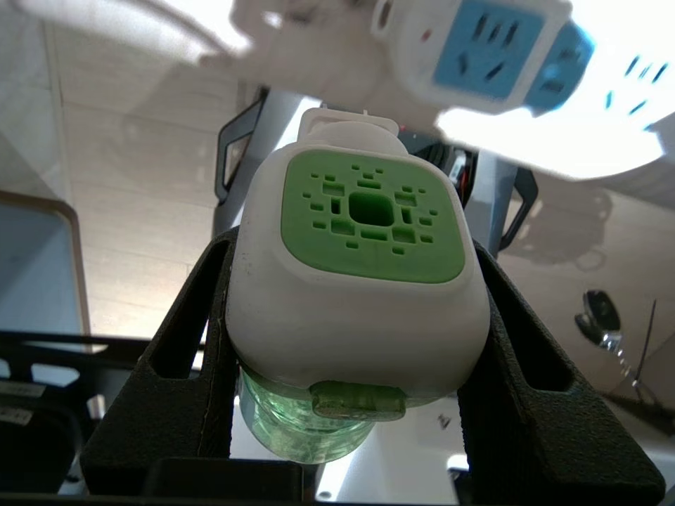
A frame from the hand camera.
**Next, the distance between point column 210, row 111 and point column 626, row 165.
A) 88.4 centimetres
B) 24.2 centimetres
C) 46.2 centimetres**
A

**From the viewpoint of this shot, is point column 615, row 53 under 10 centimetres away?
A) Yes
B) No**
B

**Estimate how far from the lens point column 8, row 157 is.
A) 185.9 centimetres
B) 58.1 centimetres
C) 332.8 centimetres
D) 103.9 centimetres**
D

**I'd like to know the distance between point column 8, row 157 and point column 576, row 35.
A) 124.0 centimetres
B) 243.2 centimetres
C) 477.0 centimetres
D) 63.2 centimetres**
A

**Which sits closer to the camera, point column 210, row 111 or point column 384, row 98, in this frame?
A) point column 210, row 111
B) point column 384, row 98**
B

